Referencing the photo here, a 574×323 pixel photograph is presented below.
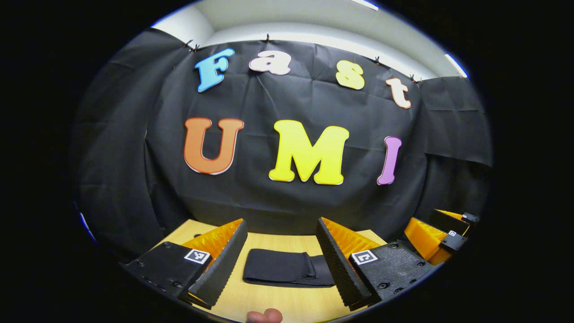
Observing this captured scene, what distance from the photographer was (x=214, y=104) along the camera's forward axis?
0.573m

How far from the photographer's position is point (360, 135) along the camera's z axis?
2.196ft

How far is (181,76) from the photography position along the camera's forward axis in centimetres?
49.4

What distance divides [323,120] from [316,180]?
1.089 ft

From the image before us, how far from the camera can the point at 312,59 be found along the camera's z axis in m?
0.579

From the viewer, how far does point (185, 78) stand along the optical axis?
0.509 meters

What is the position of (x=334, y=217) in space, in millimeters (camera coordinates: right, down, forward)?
(270, 339, 708)

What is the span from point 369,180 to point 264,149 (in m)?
0.587

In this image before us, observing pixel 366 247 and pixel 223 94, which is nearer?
pixel 366 247

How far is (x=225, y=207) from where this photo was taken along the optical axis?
644 mm

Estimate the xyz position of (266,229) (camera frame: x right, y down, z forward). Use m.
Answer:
(-0.104, 0.406, 0.696)

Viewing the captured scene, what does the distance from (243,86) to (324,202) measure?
0.770 metres

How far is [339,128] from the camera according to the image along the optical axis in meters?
0.652

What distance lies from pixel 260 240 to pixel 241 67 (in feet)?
3.317

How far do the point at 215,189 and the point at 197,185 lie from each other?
0.103 metres

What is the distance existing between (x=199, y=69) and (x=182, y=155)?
54.9cm

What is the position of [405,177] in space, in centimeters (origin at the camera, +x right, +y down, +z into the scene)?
(82.1, 11.0, 72.6)

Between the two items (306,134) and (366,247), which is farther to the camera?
(306,134)

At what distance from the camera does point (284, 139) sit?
628mm

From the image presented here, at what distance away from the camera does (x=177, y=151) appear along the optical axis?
587 mm
